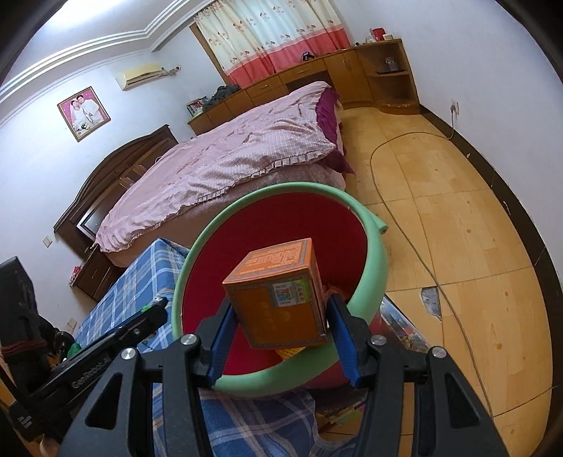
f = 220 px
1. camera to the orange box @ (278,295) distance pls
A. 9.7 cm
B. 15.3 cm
A.
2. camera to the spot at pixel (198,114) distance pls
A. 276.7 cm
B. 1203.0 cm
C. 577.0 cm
A.
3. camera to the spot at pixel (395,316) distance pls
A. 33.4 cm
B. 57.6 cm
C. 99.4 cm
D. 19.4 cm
A.
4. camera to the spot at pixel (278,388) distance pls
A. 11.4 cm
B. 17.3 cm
A.
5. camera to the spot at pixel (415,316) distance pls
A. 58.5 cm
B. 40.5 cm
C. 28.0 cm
A.
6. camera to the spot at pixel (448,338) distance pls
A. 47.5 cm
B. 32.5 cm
A.
